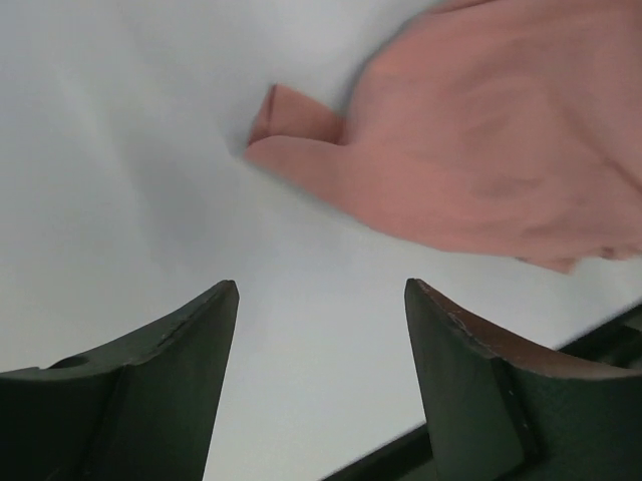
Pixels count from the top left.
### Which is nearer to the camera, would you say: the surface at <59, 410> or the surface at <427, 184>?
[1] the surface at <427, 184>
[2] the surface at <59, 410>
[2]

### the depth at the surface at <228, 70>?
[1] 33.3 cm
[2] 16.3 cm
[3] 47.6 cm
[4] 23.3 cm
[4]

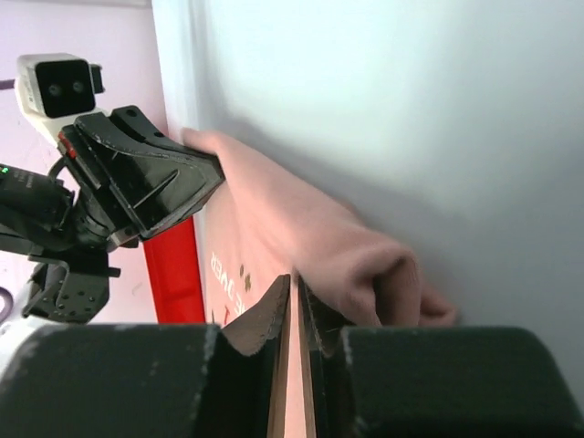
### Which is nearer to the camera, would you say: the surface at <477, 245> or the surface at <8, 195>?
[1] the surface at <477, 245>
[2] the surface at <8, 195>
[1]

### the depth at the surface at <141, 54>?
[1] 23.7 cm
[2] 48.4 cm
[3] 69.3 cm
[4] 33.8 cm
[3]

